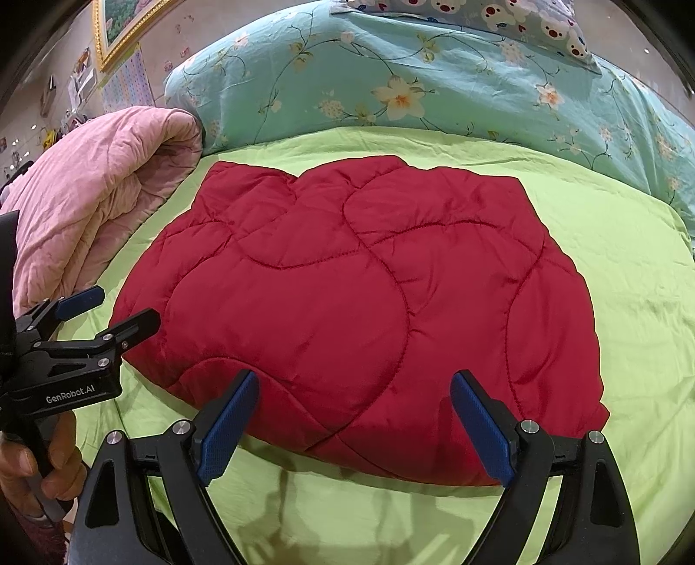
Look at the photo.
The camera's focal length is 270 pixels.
- Need depth of the surface at (405, 214) from the camera. [cm] Reply in plain English.
- In camera coordinates, the surface at (405, 214) has a depth of 20.8 cm.
- Identify the one closer to the camera: the surface at (258, 224) or the surface at (352, 227). Reply in plain English.
- When the surface at (258, 224) and the surface at (352, 227) are compared by distance to the camera, the closer is the surface at (352, 227).
- If I drew a straight line from the surface at (352, 227) to the surface at (511, 214), how long would it be in cm? Reply in plain English.
- A string stretched from the surface at (352, 227) to the surface at (511, 214) would measure 14.4 cm.
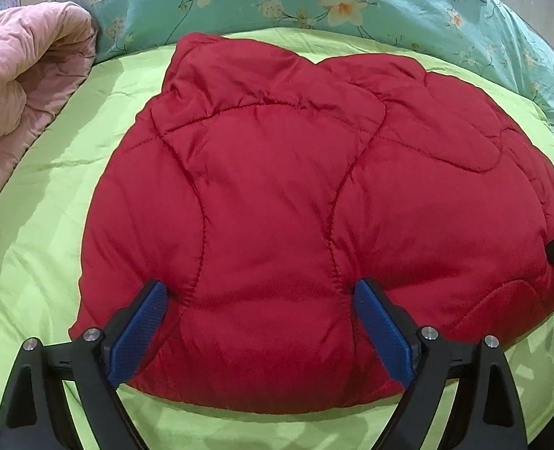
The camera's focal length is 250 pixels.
- Need depth of the surface at (350, 87) from the camera. [cm] Reply in plain English.
- In camera coordinates, the surface at (350, 87) has a depth of 16.4 cm.
- Identify the one closer to the camera: the surface at (186, 70) or the surface at (244, 136). Reply in plain English.
- When the surface at (186, 70) and the surface at (244, 136) are compared by distance to the camera, the closer is the surface at (244, 136).
- If I drew a straight line from the surface at (186, 70) to the surface at (244, 136), how long would it be in cm? Reply in plain English.
- A string stretched from the surface at (186, 70) to the surface at (244, 136) would measure 10.8 cm.
